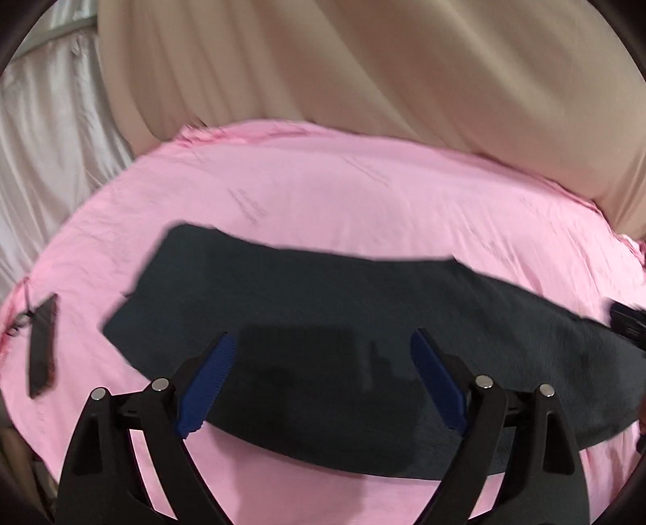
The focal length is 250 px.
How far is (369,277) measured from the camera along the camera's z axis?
0.23m

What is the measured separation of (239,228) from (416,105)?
34.7cm

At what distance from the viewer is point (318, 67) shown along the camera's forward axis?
1.068 ft

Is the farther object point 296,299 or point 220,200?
point 220,200

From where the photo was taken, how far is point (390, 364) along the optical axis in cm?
17.8

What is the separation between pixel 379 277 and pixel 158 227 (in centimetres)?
30.2

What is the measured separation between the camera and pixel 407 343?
0.622 feet

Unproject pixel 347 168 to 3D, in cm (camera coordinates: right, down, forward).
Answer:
(4.0, -15.5, 39.3)

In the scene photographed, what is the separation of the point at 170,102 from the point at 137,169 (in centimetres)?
17.2

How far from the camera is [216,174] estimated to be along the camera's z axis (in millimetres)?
390

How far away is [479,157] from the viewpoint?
399 mm

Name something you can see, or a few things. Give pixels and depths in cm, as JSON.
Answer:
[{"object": "pink sheet", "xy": [323, 181], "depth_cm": 36.6}, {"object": "pants", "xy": [323, 323], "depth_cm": 19.7}]

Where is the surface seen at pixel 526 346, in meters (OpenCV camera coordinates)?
(0.207, 0.085, 0.179)

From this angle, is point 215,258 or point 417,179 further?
point 417,179

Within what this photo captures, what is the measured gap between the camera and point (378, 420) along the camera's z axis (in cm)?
14.8

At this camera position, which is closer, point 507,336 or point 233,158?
point 507,336

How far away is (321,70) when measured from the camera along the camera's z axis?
32.9 centimetres

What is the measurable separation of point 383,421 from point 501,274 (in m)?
0.23
